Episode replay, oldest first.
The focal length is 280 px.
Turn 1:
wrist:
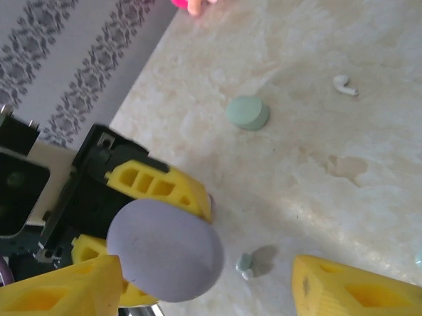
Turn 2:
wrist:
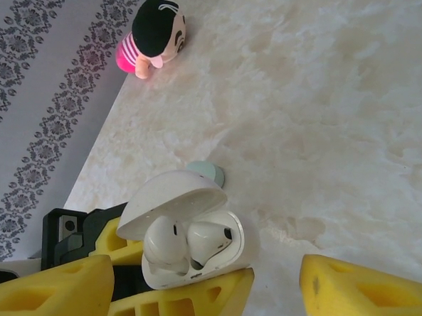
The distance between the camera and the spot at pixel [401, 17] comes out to two hundred ninety-nine millimetres.
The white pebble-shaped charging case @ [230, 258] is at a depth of ninety-five millimetres.
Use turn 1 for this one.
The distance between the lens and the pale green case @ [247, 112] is three hundred sixty-one millimetres.
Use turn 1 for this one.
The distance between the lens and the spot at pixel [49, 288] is sixty-nine millimetres.
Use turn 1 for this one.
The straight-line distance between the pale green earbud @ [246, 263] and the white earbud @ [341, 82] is two hundred twenty-six millimetres.
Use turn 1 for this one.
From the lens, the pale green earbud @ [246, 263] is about three hundred three millimetres away.
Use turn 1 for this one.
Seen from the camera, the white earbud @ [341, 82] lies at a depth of three hundred fourteen millimetres.
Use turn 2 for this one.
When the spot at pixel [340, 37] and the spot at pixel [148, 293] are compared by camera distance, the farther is the spot at pixel [340, 37].
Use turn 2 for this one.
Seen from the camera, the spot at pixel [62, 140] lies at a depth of six hundred thirty-four millimetres.
